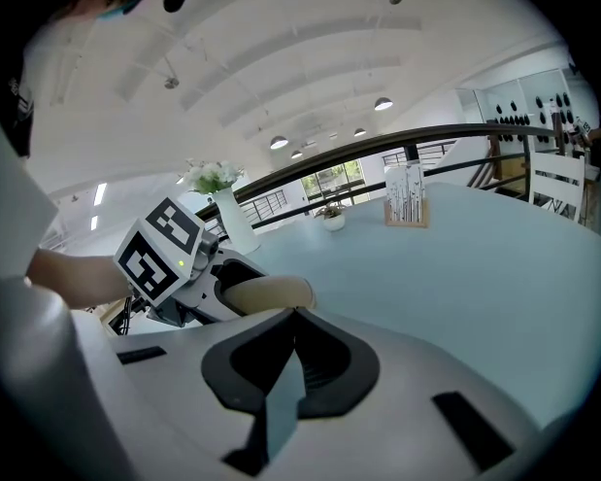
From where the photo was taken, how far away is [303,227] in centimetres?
55.3

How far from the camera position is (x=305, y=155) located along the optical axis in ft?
17.709

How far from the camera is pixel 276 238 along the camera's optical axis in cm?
55.1

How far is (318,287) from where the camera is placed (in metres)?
0.233

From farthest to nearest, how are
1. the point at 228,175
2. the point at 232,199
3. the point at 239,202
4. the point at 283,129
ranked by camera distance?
the point at 283,129
the point at 239,202
the point at 232,199
the point at 228,175

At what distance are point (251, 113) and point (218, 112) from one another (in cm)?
89.2

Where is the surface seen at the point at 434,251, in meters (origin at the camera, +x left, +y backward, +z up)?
(-0.223, -0.196, -0.019)

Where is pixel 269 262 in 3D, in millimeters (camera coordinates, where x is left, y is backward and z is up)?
(81, -378, -59)

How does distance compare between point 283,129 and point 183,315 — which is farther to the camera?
point 283,129

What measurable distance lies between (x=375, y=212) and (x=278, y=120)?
15.869ft

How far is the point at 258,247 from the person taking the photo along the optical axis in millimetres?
530

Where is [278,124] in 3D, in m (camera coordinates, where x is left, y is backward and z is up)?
(0.684, -3.804, 3.588)

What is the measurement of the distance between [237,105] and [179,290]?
4.449m

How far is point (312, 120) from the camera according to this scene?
4.025 meters

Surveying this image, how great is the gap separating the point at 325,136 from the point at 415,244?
603.0 cm

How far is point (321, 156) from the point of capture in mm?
638

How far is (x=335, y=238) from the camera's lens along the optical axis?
1.240 feet

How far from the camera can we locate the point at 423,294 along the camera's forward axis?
14.3 cm

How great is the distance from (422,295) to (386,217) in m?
0.243

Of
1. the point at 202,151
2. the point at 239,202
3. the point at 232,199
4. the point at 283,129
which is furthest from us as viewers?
the point at 283,129

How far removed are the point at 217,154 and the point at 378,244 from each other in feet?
15.009

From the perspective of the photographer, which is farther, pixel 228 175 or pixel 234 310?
pixel 228 175

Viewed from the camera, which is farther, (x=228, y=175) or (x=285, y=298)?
(x=228, y=175)
